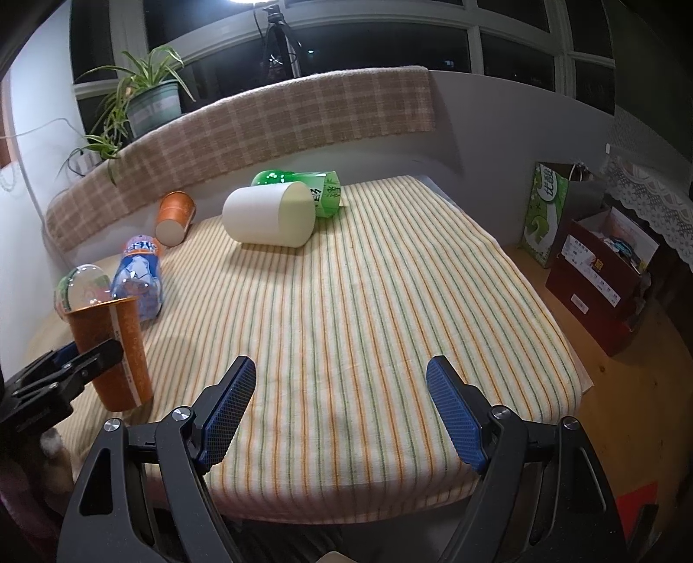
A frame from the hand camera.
Query: i need the depth for the green bottle near (328, 194)
Result: 31.9 cm
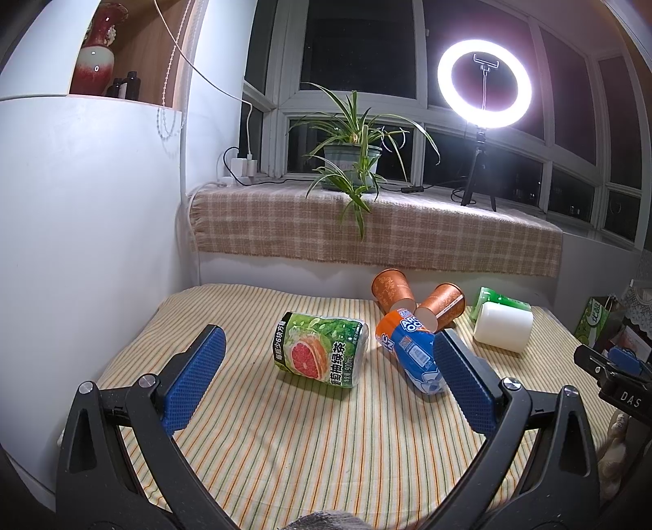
Query: i need the depth for the green grapefruit-tea bottle near (320, 354)
Result: 25.5 cm
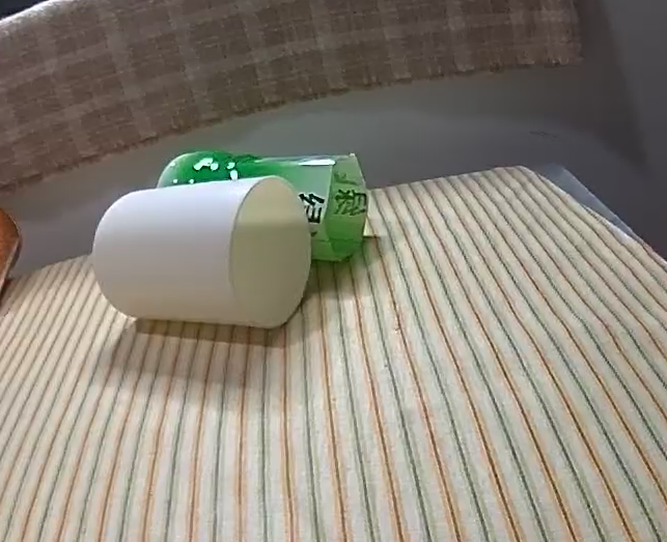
Query: i need the depth for the green bottle near (339, 206)
Result: 35.0 cm
